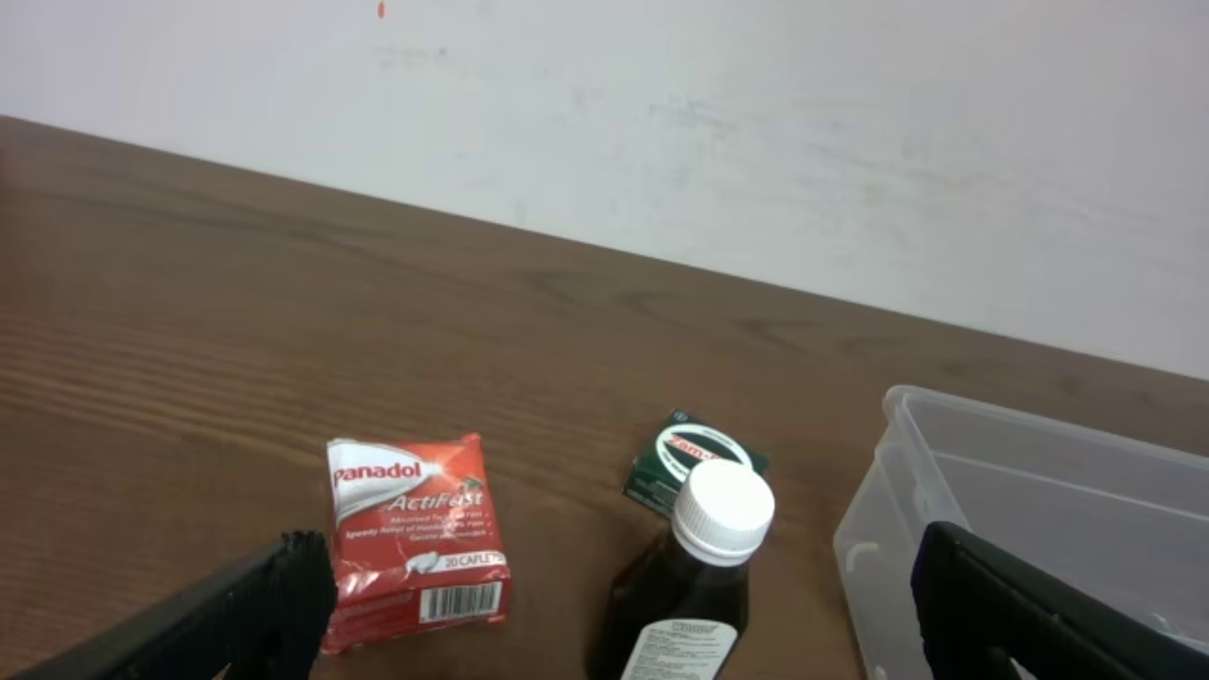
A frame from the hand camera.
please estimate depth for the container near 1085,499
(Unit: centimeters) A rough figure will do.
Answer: Approximately 32 cm.
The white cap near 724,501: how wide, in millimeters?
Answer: That'd be about 29 mm.
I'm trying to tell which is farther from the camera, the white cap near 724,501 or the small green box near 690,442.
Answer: I'd go with the small green box.
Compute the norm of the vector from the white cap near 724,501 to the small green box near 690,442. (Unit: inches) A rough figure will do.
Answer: My estimate is 6 in.
